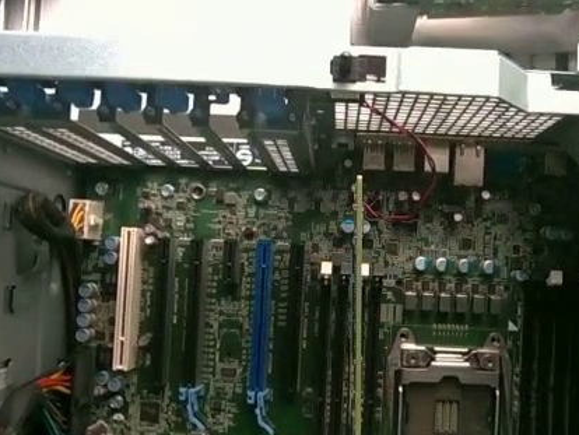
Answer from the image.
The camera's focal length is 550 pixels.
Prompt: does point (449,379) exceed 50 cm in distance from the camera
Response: Nope

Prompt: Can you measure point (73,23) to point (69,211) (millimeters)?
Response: 132 mm

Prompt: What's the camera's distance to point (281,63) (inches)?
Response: 7.8 in

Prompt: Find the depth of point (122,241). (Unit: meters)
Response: 0.337 m

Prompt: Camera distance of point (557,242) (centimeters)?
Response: 32.7 cm

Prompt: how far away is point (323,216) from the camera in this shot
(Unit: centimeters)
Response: 34.2 cm

